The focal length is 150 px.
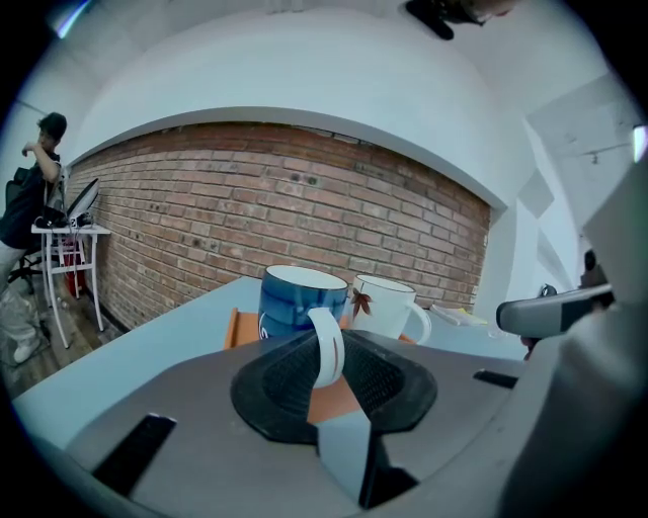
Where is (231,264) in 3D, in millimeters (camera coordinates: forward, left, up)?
(572, 391, -26)

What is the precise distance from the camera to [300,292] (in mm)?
106

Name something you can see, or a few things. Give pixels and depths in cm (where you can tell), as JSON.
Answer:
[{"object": "person", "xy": [29, 192]}, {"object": "blue cup", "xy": [299, 299], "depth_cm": 10.6}, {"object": "white handle", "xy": [326, 347], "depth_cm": 9.4}, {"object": "white cup", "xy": [390, 306], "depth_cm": 15.1}, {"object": "brick wall", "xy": [303, 212], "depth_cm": 57.8}]

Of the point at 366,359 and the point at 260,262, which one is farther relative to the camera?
the point at 260,262

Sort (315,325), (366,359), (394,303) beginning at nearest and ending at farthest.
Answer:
(366,359) < (315,325) < (394,303)

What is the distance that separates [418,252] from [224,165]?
3.107ft

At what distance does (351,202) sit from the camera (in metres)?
0.589

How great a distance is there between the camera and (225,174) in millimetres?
541

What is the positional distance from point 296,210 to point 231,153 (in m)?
0.415

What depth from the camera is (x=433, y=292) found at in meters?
0.644

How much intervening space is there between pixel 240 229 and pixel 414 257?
0.750 m

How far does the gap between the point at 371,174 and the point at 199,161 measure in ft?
2.596

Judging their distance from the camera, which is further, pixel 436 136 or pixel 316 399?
pixel 436 136

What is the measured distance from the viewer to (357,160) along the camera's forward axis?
576mm

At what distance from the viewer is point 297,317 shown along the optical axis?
0.105 meters

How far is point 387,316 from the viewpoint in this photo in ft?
0.500

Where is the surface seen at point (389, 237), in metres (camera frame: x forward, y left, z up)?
(0.610, -0.265, 0.089)

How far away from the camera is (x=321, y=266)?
0.597 m
